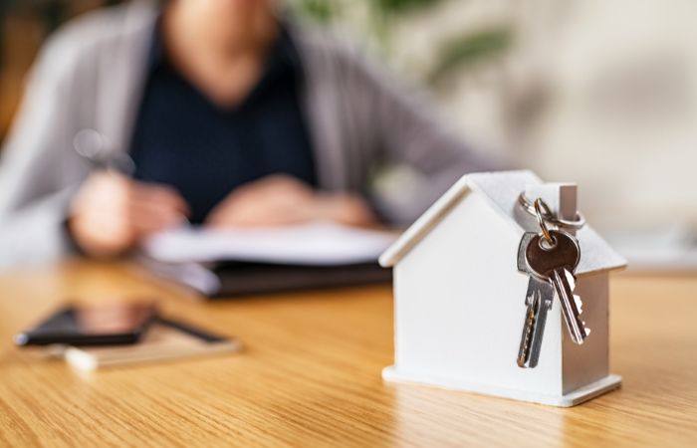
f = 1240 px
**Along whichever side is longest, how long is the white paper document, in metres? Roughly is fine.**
Roughly 0.3 meters.

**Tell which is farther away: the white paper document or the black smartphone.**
The white paper document.

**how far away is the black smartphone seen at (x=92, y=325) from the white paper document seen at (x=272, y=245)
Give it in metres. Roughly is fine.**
Roughly 0.4 meters.

